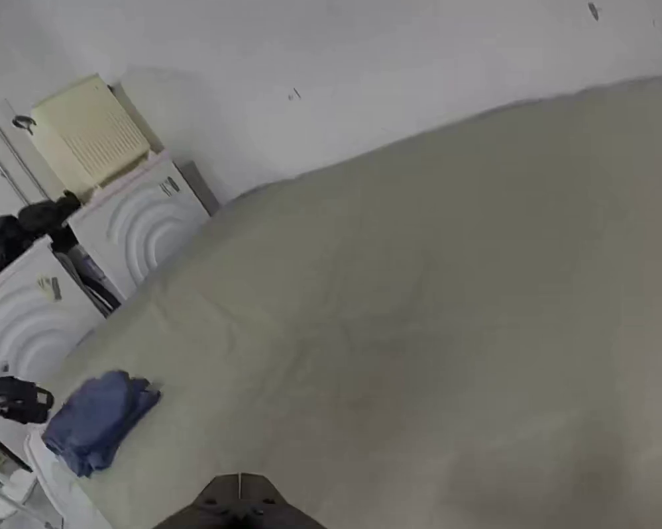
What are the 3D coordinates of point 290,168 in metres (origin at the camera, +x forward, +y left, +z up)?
(1.419, 0.144, 0.369)

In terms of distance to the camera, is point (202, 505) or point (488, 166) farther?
point (488, 166)

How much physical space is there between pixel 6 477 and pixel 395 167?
7.452 ft

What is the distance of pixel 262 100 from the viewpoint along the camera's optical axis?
4.203 ft

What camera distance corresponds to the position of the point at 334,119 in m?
1.226

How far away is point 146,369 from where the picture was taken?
1.940 feet

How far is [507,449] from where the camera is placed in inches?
9.32

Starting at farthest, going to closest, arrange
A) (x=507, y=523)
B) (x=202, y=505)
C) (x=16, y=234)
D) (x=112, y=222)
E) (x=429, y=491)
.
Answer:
(x=112, y=222) > (x=16, y=234) > (x=429, y=491) > (x=507, y=523) > (x=202, y=505)

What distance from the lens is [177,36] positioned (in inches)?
47.36

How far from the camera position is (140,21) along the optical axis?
1194 mm

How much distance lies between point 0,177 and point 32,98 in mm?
530

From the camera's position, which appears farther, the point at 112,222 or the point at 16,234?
the point at 112,222

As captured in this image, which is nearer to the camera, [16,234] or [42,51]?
[16,234]

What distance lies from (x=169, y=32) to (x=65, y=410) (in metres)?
1.375

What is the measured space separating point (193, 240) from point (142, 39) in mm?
896

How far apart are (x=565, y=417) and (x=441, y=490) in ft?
0.349

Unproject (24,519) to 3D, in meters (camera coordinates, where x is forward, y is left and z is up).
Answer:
(1.028, 1.351, -1.161)

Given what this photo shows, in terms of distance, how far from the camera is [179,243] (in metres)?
1.417

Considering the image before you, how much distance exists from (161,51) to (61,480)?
1505 millimetres

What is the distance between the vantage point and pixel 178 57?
1.261 metres

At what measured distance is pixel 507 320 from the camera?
339 mm

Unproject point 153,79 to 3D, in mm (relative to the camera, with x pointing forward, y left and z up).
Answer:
(1372, 703, 818)

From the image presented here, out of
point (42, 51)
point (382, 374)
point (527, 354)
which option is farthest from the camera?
point (42, 51)
